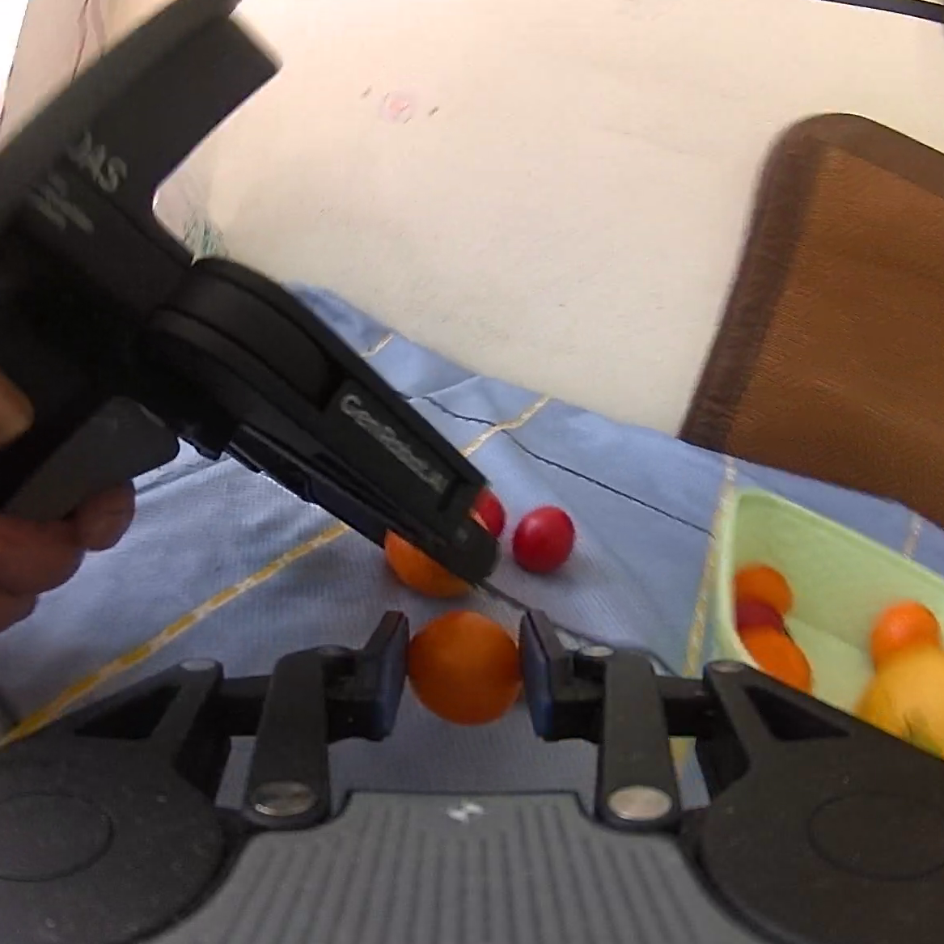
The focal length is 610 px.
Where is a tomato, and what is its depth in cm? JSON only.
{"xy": [544, 535], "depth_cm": 25.2}
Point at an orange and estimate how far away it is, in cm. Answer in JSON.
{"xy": [463, 666], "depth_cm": 12.9}
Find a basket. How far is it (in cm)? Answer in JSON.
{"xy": [840, 575], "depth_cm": 26.1}
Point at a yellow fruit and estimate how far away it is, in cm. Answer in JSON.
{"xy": [935, 703], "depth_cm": 14.6}
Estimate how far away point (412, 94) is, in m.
0.451
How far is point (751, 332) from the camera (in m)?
0.381
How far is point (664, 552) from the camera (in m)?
0.309
